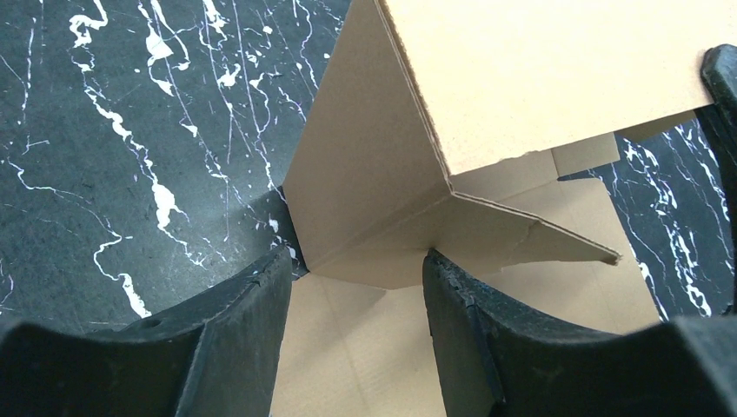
Based on this wrist cam shot, is the paper box at (480, 91) left of where the TCP is now?
(1) No (2) Yes
Answer:
1
How much does the wrist need to advance for the fingertips to be even with the paper box at (480, 91)? Answer in millimetres.
Answer:
8 millimetres
